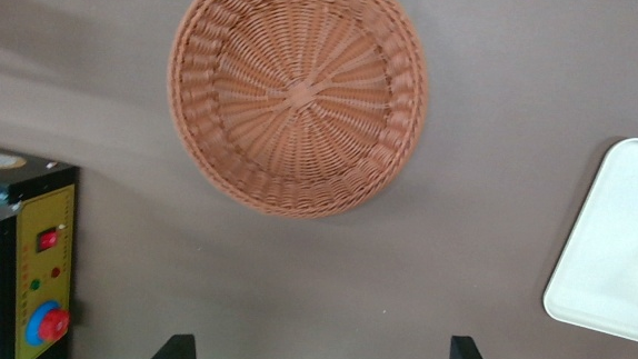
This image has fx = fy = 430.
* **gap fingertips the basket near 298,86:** 41.4 centimetres
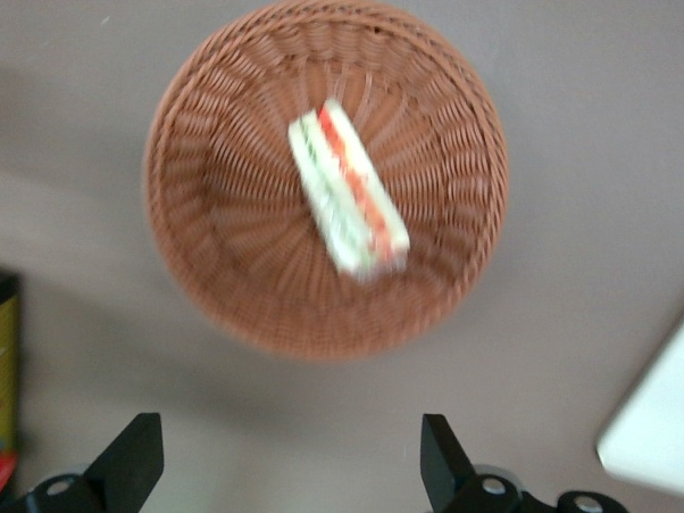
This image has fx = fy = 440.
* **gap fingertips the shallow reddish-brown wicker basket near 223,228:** 27.7 centimetres
